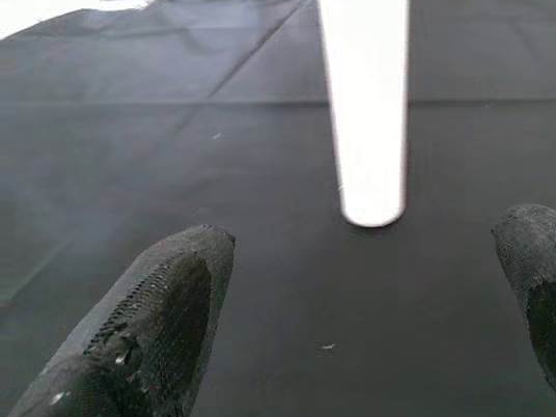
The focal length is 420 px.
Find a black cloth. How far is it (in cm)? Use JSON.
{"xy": [167, 117], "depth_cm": 39.9}
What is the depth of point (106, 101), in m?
0.435
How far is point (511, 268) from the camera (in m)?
0.092
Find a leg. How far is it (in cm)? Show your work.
Pixel: (371, 128)
Opposite edges: (328, 84), (406, 84)
Span in pixels = 406 − 328 = 78 px
Physical span ≈ 4.0 cm
Distance = focal length × physical span ÷ span in pixels = 420 × 4.0 ÷ 78 = 21.5 cm
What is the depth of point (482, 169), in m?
0.296
